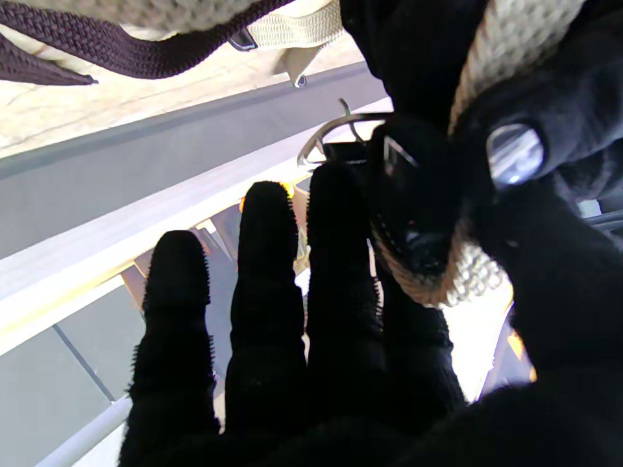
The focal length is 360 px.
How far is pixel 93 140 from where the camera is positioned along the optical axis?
388 mm

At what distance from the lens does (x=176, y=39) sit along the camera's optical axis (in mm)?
275

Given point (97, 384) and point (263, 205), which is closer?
point (263, 205)

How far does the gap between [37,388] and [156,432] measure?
287mm

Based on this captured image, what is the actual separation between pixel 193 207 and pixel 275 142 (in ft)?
0.574

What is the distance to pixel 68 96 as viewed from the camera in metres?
0.293

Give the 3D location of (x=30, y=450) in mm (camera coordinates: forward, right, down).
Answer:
(280, -217, 168)

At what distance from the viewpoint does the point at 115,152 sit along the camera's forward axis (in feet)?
1.306

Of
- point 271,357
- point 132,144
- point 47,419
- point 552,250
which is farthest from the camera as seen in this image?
point 132,144

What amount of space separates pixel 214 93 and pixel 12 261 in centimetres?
29.1

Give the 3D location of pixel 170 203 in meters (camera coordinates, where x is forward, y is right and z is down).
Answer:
(0.409, -0.159, -0.034)

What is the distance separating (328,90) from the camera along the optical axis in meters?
0.649

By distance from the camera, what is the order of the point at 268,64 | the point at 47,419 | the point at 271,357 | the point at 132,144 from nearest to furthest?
the point at 271,357
the point at 47,419
the point at 132,144
the point at 268,64

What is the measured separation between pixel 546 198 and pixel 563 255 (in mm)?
17

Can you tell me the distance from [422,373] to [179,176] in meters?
0.390

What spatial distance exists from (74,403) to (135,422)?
0.911 ft

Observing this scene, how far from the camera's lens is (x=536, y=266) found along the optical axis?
0.064m

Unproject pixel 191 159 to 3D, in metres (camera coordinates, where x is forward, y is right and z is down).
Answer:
(0.446, -0.148, -0.091)

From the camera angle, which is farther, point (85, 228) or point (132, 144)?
point (132, 144)

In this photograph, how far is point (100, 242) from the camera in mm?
357

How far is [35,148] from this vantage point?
1.149 feet

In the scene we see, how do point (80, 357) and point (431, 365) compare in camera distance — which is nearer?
point (431, 365)

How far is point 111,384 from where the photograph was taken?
1.061 ft
